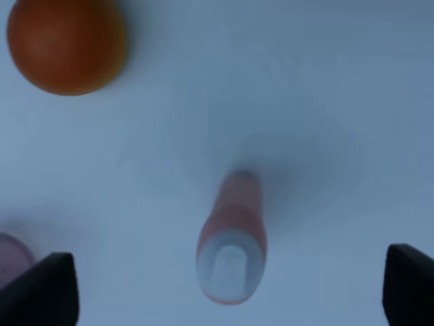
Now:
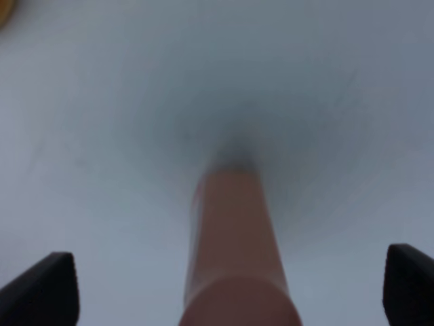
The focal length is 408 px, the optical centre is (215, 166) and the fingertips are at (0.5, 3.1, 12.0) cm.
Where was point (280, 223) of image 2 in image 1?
[272, 217]
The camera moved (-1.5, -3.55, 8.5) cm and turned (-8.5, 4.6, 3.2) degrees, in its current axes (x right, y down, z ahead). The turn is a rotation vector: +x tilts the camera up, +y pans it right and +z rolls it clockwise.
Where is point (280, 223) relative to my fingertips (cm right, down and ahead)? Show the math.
Match in image 1: (272, 217)
Lens distortion: small
Corrected for the turn = (272, 217) rotated by (8.5, -4.6, -3.2) degrees = (240, 154)
Parallax in y = 154 - 223 = -69 px
Pixels from centre = 154 - 166 = -12 px
Depth = (focal length · move down - pixels from centre · move ahead) / parallax = (408 · (-3.55) - (-12) · 8.5) / (-69) = (-1448.4 - (-102)) / (-69) = -1346.4 / (-69) = 19.5 cm
Right of the camera = (x - centre x) · depth / focal length = (280 - 215) · 19.5 / 408 = 3.1 cm
Down from the camera = (y - centre y) · depth / focal length = (223 - 166) · 19.5 / 408 = 2.7 cm
Offset = (right, down, depth) - fingertips = (3.1, 2.7, 19.5) - (0.5, 3.1, 12.0) = (2.6, -0.4, 7.5) cm
Between the fingers? no
